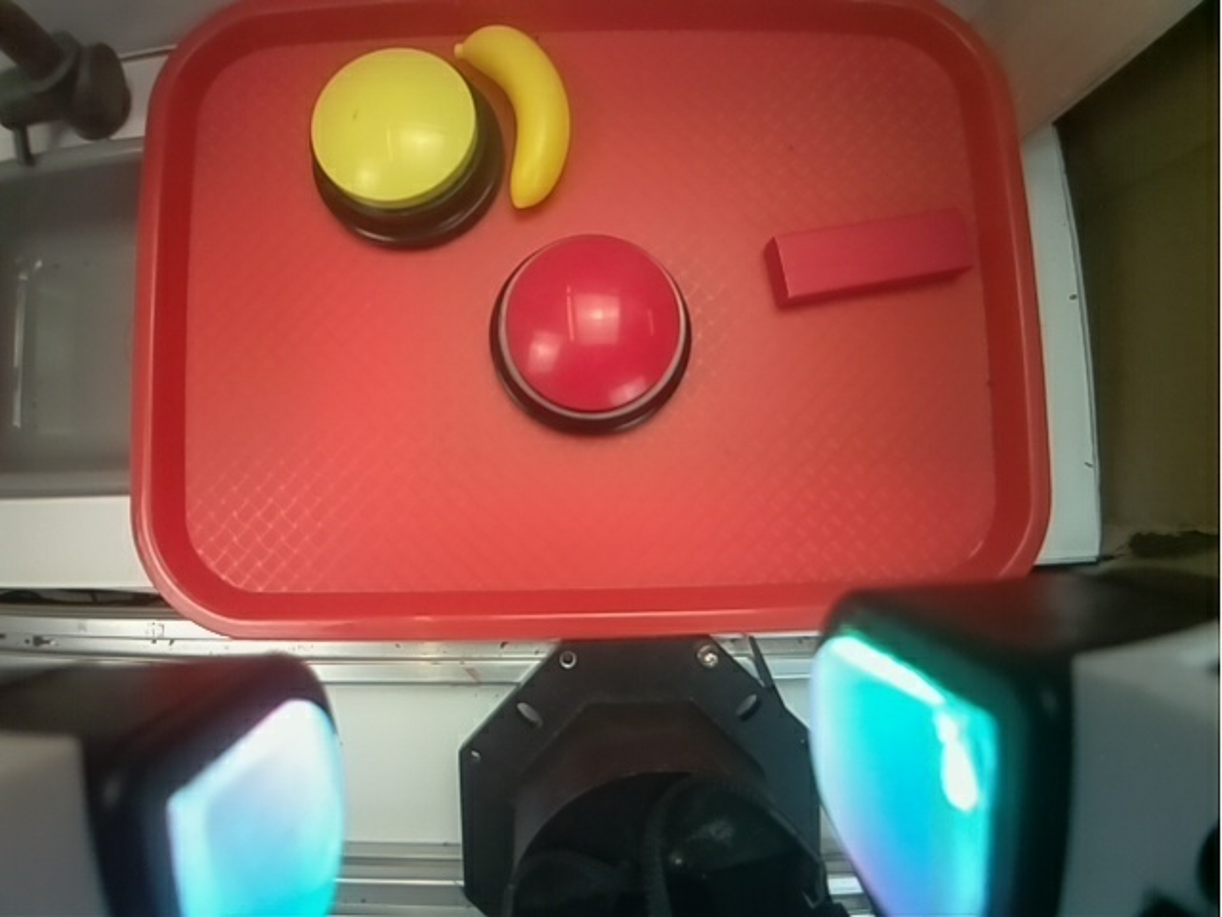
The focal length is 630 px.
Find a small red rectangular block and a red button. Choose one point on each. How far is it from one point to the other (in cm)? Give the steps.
Small red rectangular block: pixel (871, 256), depth ≈ 29.1 cm
Red button: pixel (592, 331), depth ≈ 26.6 cm
Difference in the image plane ≈ 13.9 cm
Depth difference = 29.1 − 26.6 = 2.5 cm
Total distance = √(difference in the image plane² + depth difference²) = √(13.9² + 2.5²) = 14.1 cm
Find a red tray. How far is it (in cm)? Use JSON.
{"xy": [382, 459], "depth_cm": 29.6}
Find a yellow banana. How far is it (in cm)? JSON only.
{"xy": [529, 106], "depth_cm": 28.4}
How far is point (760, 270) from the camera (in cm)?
30.1
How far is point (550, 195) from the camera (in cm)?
30.1
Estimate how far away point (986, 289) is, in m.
0.30
